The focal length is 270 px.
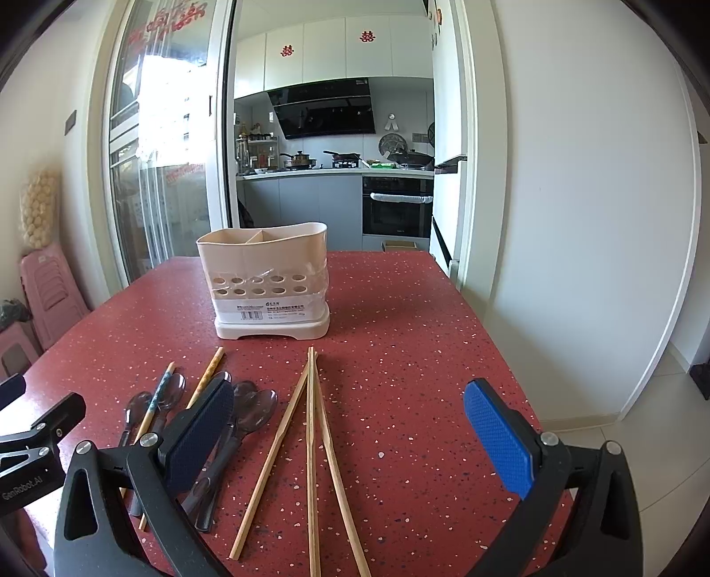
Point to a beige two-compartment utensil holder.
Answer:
(266, 279)

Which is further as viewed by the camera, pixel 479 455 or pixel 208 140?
pixel 208 140

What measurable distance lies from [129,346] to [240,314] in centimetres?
20.0

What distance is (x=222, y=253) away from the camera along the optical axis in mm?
282

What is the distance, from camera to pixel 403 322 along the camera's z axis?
37.2 centimetres

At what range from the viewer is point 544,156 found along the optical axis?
38.6cm

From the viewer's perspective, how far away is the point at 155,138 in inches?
24.33

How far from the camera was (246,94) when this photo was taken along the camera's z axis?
1.794 meters

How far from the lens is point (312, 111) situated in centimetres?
205.2

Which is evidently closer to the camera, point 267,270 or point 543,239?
point 267,270

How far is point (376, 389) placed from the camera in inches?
10.23

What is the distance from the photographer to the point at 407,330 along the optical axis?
14.02 inches

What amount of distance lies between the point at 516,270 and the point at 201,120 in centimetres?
91.1

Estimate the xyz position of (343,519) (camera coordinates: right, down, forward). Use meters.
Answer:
(-0.003, 0.142, 0.139)

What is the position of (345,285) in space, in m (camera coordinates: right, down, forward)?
(-0.005, -0.032, 0.492)

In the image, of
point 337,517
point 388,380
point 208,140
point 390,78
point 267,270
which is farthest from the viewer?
point 390,78

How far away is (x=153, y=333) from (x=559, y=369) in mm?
925

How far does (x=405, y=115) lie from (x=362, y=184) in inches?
35.07
